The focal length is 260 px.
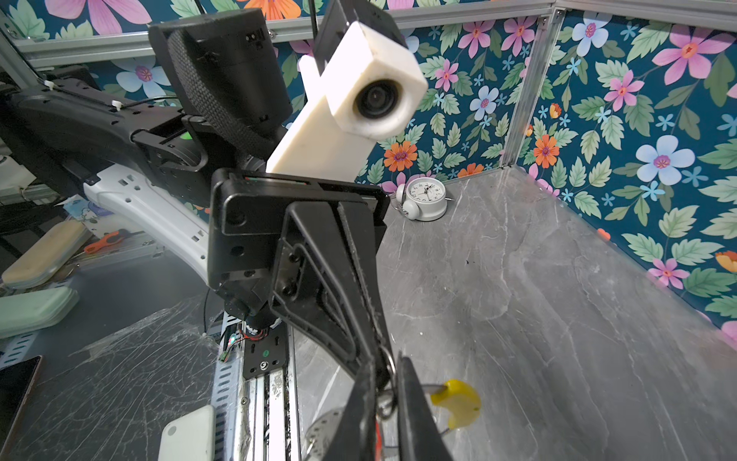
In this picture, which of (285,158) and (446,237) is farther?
(446,237)

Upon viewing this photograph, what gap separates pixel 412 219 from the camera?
0.67 metres

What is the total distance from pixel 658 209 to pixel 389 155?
606 millimetres

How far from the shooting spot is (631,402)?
38.5 centimetres

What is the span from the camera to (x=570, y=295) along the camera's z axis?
0.51 meters

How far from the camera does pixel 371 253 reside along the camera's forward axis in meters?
0.12

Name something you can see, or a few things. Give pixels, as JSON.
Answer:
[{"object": "split ring", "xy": [386, 405]}]

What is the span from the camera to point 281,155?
14.0cm

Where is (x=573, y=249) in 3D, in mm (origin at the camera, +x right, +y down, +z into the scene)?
(422, 58, 587)

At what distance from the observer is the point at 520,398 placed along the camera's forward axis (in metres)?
0.39

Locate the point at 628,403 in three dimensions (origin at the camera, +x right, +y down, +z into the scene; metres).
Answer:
(0.359, 0.253, 0.384)

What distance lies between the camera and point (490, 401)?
1.288 ft

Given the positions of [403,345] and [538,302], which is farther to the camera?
[538,302]

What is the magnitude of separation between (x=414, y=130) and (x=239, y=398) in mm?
670

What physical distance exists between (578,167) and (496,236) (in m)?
0.28

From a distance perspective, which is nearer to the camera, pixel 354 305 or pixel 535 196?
pixel 354 305

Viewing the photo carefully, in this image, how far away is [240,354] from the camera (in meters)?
0.45

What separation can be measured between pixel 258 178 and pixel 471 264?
0.52m
